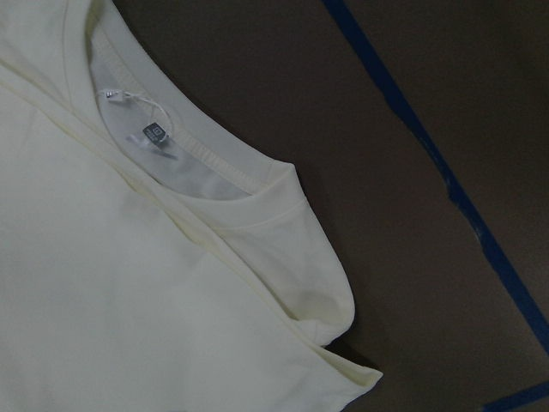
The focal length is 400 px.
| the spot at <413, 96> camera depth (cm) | 23.9 |
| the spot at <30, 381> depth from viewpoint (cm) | 36.0 |
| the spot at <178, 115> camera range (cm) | 27.5 |
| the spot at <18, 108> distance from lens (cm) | 29.8 |
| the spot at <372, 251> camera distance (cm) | 26.5 |
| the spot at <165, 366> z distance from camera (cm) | 31.8 |
